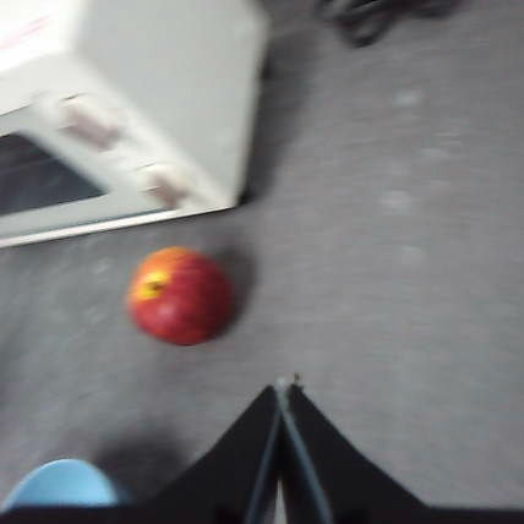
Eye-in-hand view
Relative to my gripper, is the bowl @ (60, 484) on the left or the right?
Left, I think.
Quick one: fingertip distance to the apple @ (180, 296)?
About 10.5 inches.
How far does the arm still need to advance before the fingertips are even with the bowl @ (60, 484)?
8.4 inches or so.
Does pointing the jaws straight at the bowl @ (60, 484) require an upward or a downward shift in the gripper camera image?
The answer is down.
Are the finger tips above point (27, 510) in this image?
Yes.
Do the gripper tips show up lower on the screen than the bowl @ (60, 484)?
No.
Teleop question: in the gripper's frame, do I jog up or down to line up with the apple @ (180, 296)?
You'd move down.
